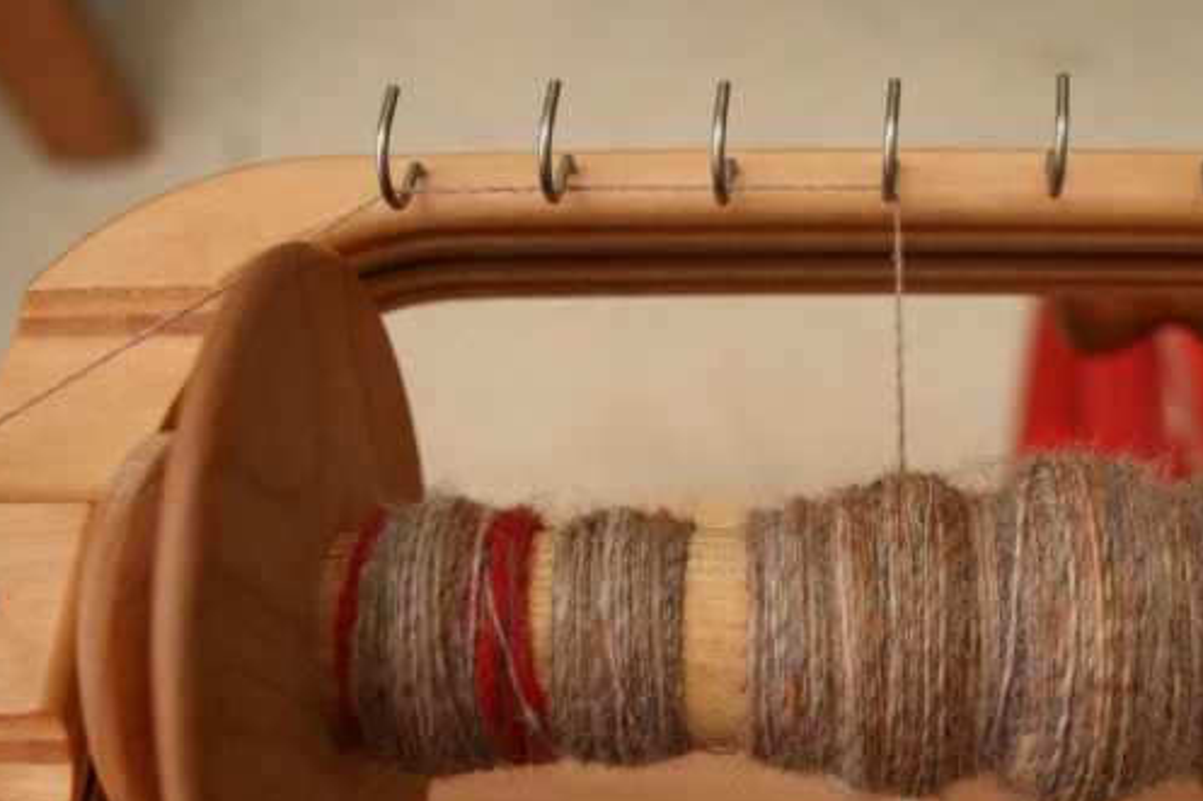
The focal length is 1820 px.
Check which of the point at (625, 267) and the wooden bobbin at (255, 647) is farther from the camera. The point at (625, 267) is deeper.
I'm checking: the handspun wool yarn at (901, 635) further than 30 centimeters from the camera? No.
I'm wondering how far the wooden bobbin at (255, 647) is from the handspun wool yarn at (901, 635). approx 6.7 centimeters
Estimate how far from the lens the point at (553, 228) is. It's roughly 22.5 centimeters from the lens.
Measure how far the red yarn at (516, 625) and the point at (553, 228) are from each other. Estimated: 5.4 centimeters.
